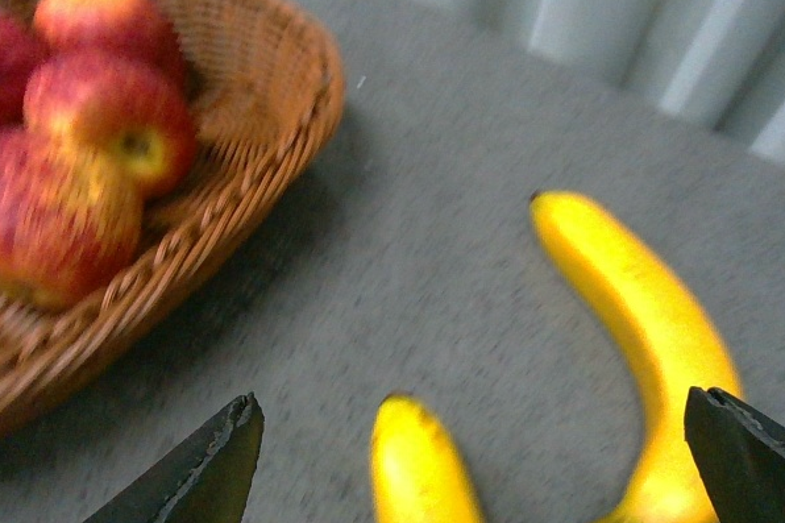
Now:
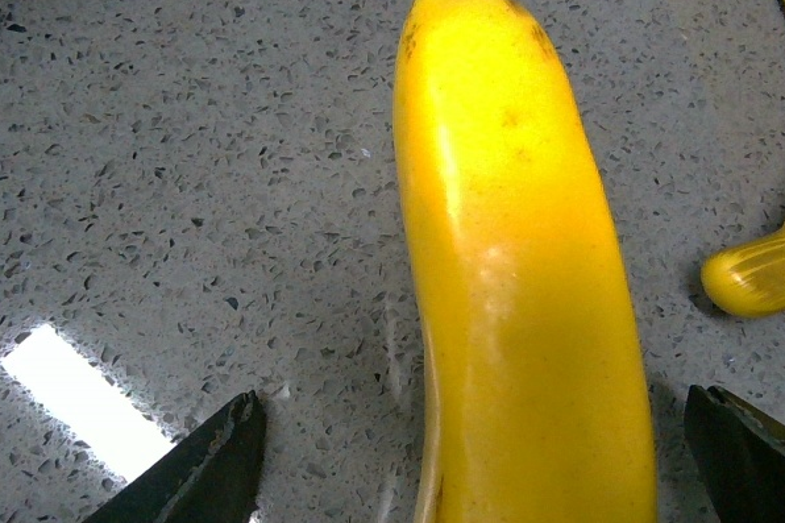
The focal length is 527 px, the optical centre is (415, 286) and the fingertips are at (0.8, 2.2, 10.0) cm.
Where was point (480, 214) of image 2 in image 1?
out of view
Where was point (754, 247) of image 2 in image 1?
out of view
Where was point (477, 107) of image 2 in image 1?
[409, 483]
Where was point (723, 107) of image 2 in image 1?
[583, 418]
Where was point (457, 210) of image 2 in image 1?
out of view
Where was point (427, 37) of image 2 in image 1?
[384, 440]
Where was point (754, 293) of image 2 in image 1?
out of view
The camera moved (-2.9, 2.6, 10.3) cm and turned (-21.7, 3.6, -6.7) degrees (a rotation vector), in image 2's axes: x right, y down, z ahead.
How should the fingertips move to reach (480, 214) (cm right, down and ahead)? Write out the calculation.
Match in image 1: out of view, so can't triangulate
Depth ≈ 8.5 cm
Right of the camera = (x − centre x) × depth / focal length = (480 − 415) × 8.5 / 527 = 1.0 cm
Down from the camera = (y − centre y) × depth / focal length = (214 − 286) × 8.5 / 527 = -1.2 cm
From the fingertips = (right, down, depth) − fingertips = (1.0, -1.2, 8.5) − (0.8, 2.2, 10.0) = (0.2, -3.4, -1.5) cm
Between the fingers? no
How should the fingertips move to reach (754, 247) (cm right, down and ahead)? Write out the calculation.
Match in image 1: out of view, so can't triangulate
Depth ≈ 11.8 cm
Right of the camera = (x − centre x) × depth / focal length = (754 − 415) × 11.8 / 527 = 7.6 cm
Down from the camera = (y − centre y) × depth / focal length = (247 − 286) × 11.8 / 527 = -0.9 cm
From the fingertips = (right, down, depth) − fingertips = (7.6, -0.9, 11.8) − (0.8, 2.2, 10.0) = (6.8, -3.1, 1.8) cm
Between the fingers? no
